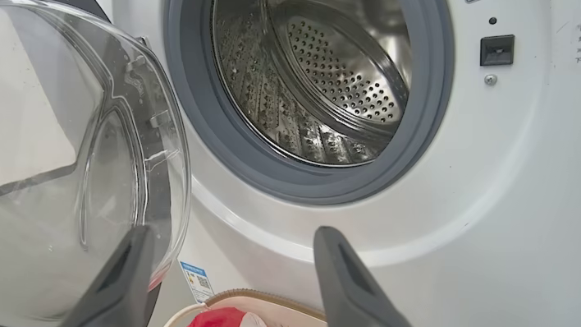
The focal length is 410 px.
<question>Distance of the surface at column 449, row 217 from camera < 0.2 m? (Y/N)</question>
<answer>N.</answer>
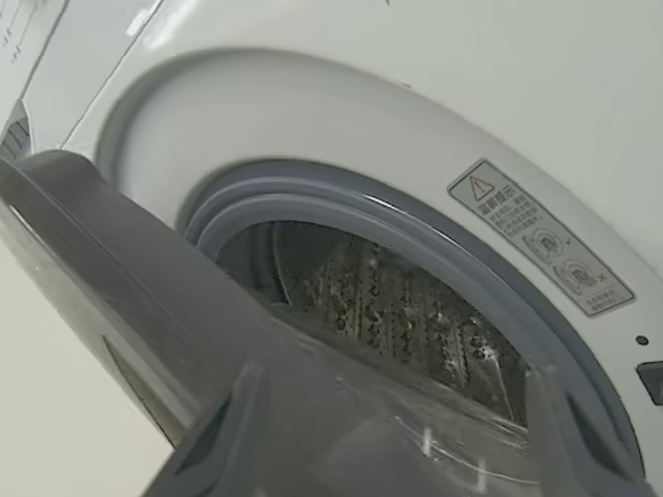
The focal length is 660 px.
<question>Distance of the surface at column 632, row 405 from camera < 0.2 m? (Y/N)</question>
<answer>N.</answer>
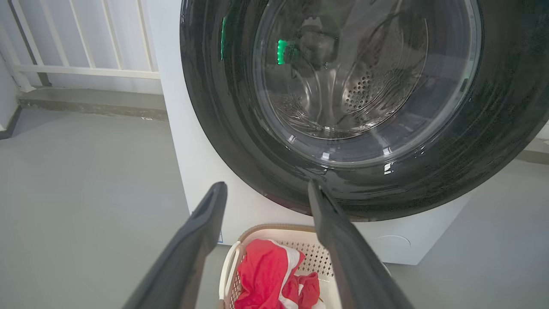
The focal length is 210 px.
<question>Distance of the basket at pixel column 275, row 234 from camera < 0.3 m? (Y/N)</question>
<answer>N.</answer>
